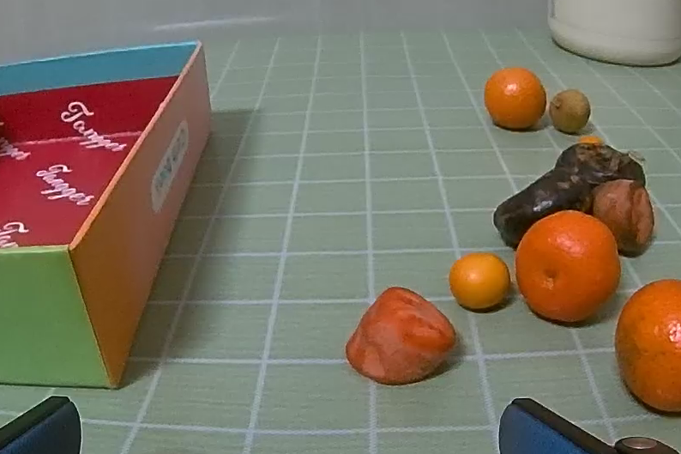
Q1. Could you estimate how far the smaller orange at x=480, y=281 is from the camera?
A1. 23.0 centimeters.

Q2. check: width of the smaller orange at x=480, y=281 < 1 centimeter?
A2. No.

